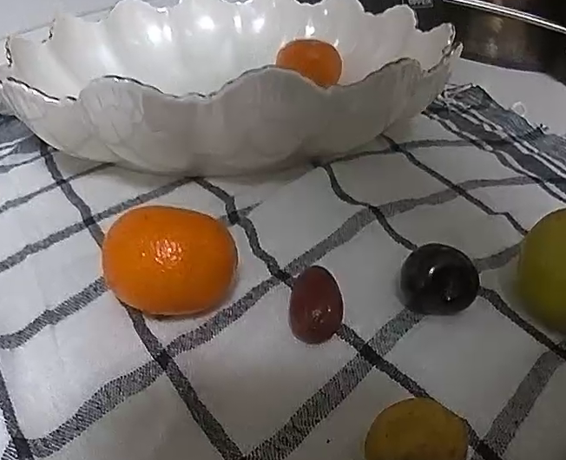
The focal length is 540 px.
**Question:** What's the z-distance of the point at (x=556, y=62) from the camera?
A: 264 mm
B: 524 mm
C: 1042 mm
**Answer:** B

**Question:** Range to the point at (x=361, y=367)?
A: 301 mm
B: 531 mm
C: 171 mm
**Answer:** C

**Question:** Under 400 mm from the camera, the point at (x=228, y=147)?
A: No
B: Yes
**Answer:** B

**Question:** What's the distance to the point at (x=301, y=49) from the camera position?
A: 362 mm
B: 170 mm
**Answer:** A

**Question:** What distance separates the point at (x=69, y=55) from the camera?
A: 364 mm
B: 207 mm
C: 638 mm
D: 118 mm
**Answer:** A

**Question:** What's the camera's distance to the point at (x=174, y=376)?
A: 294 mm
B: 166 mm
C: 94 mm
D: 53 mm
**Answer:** B

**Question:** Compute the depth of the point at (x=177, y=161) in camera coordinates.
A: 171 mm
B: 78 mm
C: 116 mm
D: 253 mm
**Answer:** D

